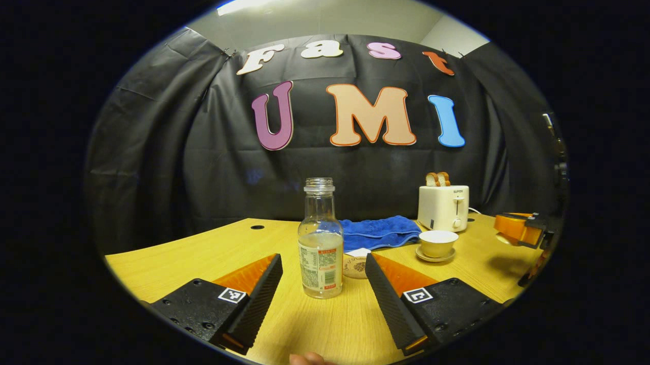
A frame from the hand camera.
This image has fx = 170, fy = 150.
the spot at (201,119) distance from viewpoint (cm) = 68.6
the spot at (419,281) distance from viewpoint (cm) = 7.8
the spot at (285,201) distance from viewpoint (cm) = 70.9
